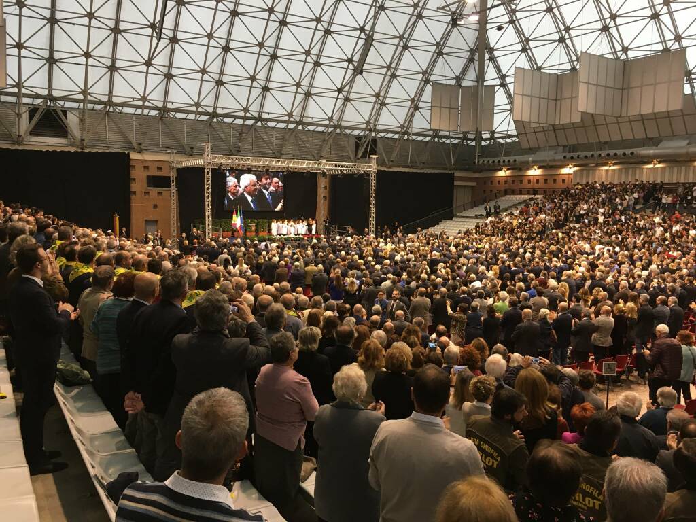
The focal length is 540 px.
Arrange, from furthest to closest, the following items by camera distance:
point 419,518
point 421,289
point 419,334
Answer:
point 421,289 → point 419,334 → point 419,518

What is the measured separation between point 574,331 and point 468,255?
8087 mm

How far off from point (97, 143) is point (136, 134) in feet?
6.19

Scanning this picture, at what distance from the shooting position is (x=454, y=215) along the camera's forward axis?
3775 centimetres

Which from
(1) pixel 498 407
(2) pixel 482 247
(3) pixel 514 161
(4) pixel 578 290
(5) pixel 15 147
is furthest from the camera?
(3) pixel 514 161

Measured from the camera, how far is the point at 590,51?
94.9 ft

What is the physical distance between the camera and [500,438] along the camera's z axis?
3104 millimetres

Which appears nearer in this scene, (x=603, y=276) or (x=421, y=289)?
(x=421, y=289)

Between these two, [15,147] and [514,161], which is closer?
[15,147]

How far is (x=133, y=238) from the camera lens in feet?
86.0

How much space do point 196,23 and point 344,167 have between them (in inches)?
365

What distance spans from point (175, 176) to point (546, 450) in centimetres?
2555

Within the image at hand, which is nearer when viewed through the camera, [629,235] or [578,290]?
[578,290]

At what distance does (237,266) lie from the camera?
1316 cm

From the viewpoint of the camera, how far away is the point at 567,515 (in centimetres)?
233

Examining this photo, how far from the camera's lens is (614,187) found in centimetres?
2909

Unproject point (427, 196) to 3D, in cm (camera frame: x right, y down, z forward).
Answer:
(543, -436, 3678)

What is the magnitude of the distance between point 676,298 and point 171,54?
22611mm

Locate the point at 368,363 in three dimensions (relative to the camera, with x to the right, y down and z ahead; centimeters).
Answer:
(17, 85, 446)

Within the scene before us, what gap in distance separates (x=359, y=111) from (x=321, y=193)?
5.35m

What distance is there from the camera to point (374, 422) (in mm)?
3000

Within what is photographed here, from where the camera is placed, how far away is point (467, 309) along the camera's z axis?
9.09 meters

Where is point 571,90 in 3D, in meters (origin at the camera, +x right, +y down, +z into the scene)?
(11.85, -9.04, 28.73)
